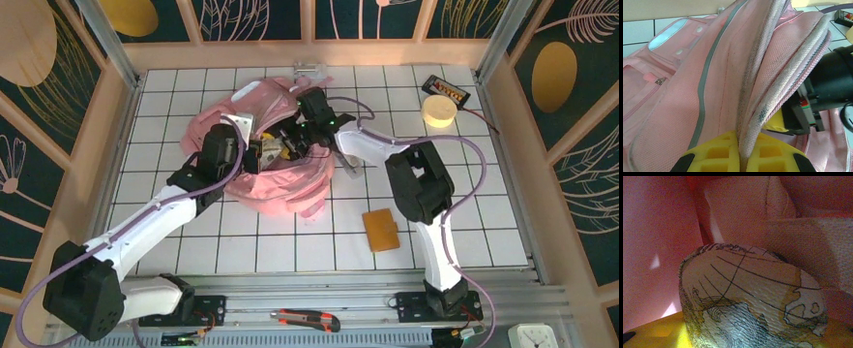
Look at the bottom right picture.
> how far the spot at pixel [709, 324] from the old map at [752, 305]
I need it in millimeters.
It's about 20 mm.
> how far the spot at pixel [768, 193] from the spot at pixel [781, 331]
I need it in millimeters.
It's about 76 mm.
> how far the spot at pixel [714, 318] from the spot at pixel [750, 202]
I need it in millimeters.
It's about 75 mm.
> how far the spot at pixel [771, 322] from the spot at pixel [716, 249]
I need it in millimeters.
It's about 39 mm.
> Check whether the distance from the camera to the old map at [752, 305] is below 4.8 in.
yes
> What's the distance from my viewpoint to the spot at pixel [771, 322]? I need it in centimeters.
5.4 cm or so.
